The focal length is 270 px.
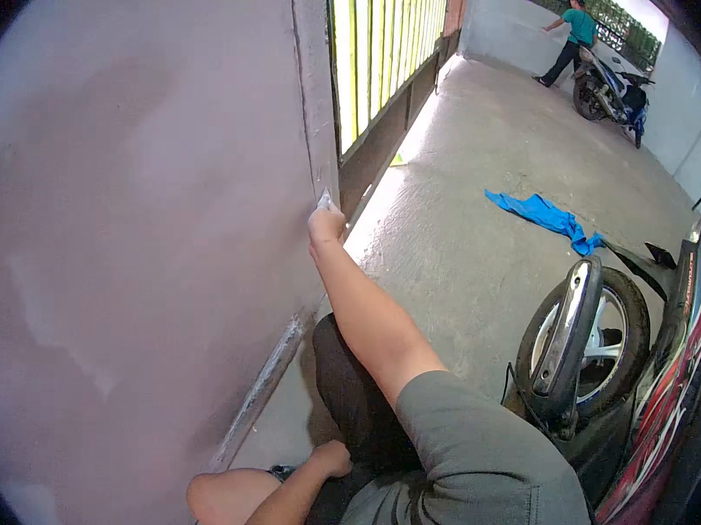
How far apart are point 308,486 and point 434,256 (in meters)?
0.818

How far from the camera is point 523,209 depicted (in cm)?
106.0

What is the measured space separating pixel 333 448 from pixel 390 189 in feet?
3.170

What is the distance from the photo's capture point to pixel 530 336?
2.468ft

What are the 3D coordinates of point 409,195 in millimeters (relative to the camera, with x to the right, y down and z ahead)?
(245, -279, 1090)

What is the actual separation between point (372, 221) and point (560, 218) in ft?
3.171

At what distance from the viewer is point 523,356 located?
0.731m

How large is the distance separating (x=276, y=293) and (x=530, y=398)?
0.620 metres

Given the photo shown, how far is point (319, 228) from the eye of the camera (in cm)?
45.7

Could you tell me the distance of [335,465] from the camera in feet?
1.241

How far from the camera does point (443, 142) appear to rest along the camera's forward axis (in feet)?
4.197

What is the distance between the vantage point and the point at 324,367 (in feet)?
1.395

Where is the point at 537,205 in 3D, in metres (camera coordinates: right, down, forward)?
(0.926, -0.286, 1.086)

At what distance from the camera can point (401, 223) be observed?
1.018 m

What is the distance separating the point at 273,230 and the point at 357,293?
0.619 ft

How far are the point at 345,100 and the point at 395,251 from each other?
57.1 centimetres

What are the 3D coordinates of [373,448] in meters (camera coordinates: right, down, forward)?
(0.038, 0.306, 0.367)

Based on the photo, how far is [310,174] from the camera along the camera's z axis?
46.7 cm
